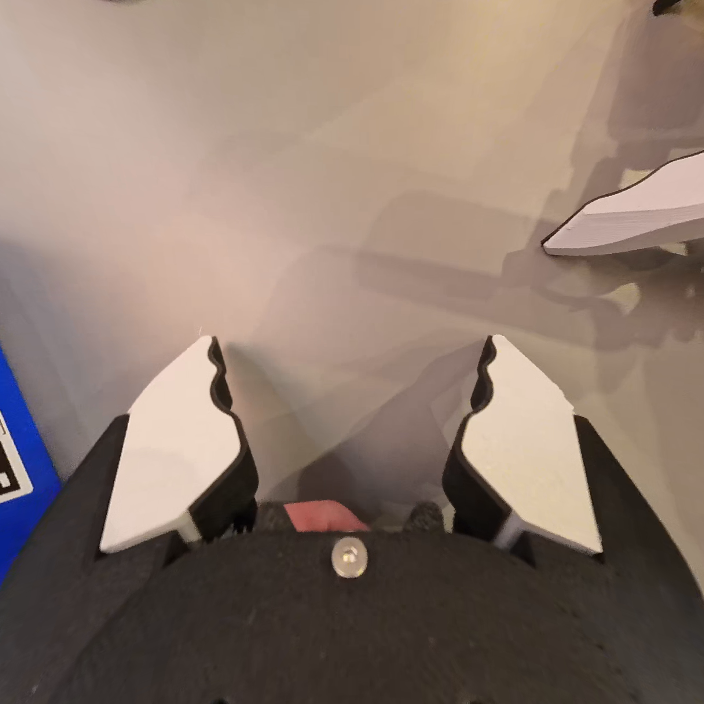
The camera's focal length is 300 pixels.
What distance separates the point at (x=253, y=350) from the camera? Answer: Roughly 14.3 centimetres.
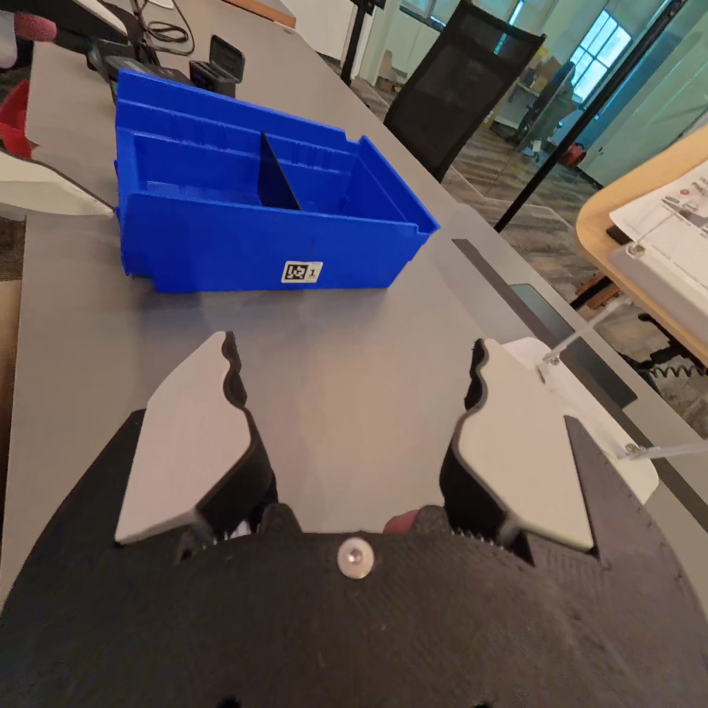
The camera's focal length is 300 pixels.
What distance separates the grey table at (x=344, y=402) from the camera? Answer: Roughly 27.6 centimetres.
